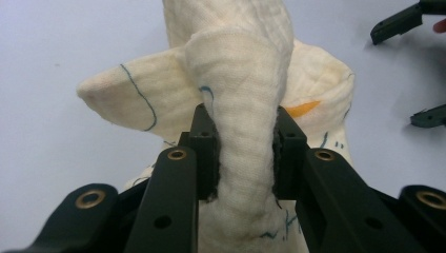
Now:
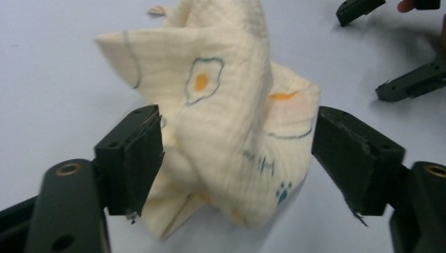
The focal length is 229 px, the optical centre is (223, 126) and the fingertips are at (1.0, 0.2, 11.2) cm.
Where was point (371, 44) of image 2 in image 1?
[404, 64]
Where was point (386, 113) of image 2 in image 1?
[419, 138]
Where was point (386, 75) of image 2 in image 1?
[420, 99]
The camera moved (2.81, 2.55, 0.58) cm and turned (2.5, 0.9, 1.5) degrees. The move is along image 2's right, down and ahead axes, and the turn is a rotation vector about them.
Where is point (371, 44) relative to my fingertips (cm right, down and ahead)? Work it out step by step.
Same point in image 1: (404, 64)
Lens distortion: small
Corrected for the turn = (404, 64) rotated by (-2.5, -0.9, -1.5) degrees = (395, 71)
Parallax in y = 71 − 44 = 27 px
Pixels from centre = 71 − 126 = -55 px
Depth = (focal length × move down − pixels from centre × move ahead) ÷ parallax = (229 × 2.55 − (-55) × 0.58) ÷ 27 = (583.95 − (-31.9)) ÷ 27 = 615.85 ÷ 27 = 22.8 cm
Right of the camera ≈ 15.0 cm
Down from the camera ≈ -8.2 cm
From the fingertips = (right, down, depth) − fingertips = (15.0, -8.2, 22.8) − (1.0, 0.2, 11.2) = (14.0, -8.4, 11.6) cm
Between the fingers? no
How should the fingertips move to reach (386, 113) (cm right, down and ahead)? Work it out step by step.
Same point in image 1: (419, 138)
Lens distortion: small
Corrected for the turn = (419, 138) rotated by (-2.5, -0.9, -1.5) degrees = (414, 143)
Parallax in y = 143 − 113 = 30 px
Pixels from centre = 143 − 126 = 17 px
Depth = (focal length × move down − pixels from centre × move ahead) ÷ parallax = (229 × 2.55 − 17 × 0.58) ÷ 30 = (583.95 − 9.86) ÷ 30 = 574.09 ÷ 30 = 19.1 cm
Right of the camera ≈ 13.8 cm
Down from the camera ≈ -1.1 cm
From the fingertips = (right, down, depth) − fingertips = (13.8, -1.1, 19.1) − (1.0, 0.2, 11.2) = (12.8, -1.3, 7.9) cm
Between the fingers? no
